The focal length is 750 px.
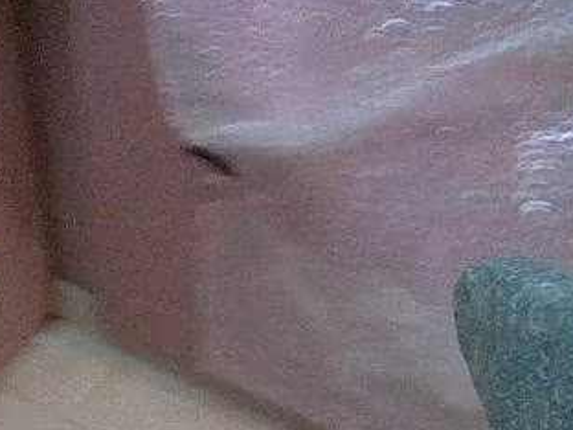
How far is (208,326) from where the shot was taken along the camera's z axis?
903 millimetres

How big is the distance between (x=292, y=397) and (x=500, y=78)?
1.699ft

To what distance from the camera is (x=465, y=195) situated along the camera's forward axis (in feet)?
1.895

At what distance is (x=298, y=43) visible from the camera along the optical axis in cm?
55.0

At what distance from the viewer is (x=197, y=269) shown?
854mm

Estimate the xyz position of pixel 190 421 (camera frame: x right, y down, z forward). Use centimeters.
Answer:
(-12.7, 27.3, 96.4)

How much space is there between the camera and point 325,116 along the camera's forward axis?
0.592 m

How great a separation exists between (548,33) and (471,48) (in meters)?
0.046

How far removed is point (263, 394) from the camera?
0.925 metres

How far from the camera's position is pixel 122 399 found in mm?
976

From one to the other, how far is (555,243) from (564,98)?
0.370 ft

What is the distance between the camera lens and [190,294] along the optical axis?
2.922 ft

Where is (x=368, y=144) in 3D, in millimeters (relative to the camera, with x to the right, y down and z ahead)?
(63, -56, 605)

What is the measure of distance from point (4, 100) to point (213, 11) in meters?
0.355

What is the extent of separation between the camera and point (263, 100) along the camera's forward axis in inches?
23.19

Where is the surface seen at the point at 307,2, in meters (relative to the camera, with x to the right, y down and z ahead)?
(0.013, -0.148, 0.531)
